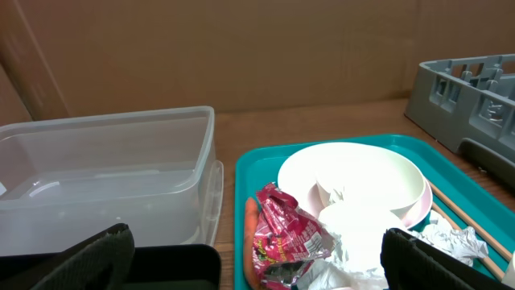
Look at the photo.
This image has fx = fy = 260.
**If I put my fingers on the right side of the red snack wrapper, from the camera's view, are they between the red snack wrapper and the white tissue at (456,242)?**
yes

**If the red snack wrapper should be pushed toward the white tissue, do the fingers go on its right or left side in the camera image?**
left

